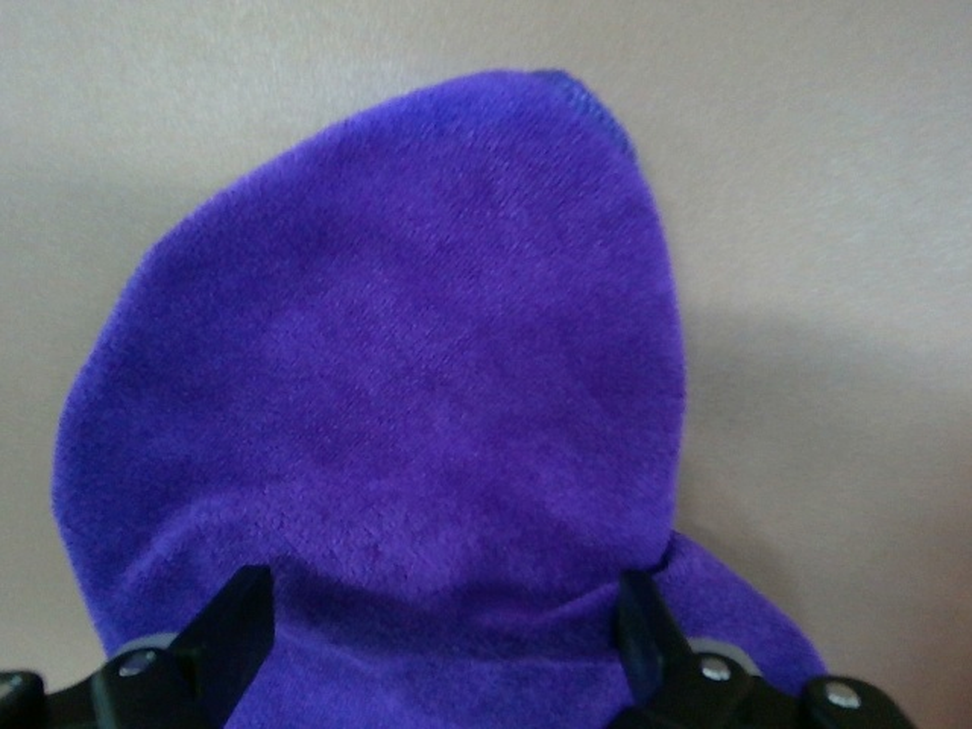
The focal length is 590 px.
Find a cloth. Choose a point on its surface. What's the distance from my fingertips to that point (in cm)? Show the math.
Where the fingertips would meet: pixel (451, 580), depth ~ 16.4 cm
Cloth: pixel (386, 378), depth ~ 15.0 cm
Forward = object depth - fingertip depth = 15.0 - 16.4 = -1.4 cm
Right of the fingertips ~ -1.6 cm
Down from the fingertips ~ -5.7 cm
Distance = sqrt(forward**2 + right**2 + down**2) = sqrt((-1.4)**2 + (-1.6)**2 + (-5.7)**2) = 6.1 cm
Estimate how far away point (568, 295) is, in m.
0.14
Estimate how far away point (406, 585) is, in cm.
15.3
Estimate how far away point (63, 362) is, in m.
0.16
